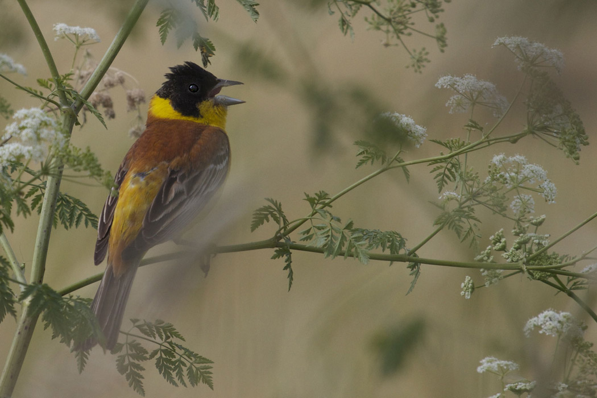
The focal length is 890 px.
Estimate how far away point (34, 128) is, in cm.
26.8
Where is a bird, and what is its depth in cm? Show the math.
Location: (161, 183)
Edges: (85, 348), (211, 73)
Apparent size = √((211 - 85)² + (348 - 73)²) = 302 px
True size ≈ 15.6 cm
Distance = focal length × true size / apparent size = 890 × 15.6 / 302 = 46.0 cm
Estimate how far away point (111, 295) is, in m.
0.359
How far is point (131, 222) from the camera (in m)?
0.420
